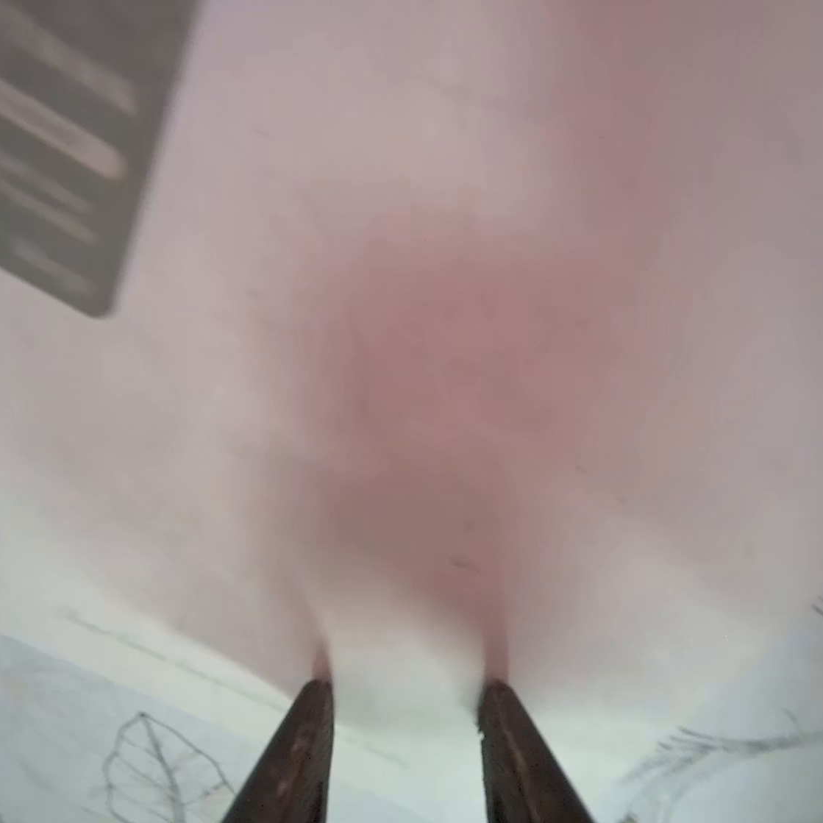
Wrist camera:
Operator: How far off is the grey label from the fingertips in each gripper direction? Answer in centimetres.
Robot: left by 4.5; up by 9.6; forward by 0.9
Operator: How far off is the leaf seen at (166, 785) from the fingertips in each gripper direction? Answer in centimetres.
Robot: left by 5.5; down by 3.0; forward by 0.4
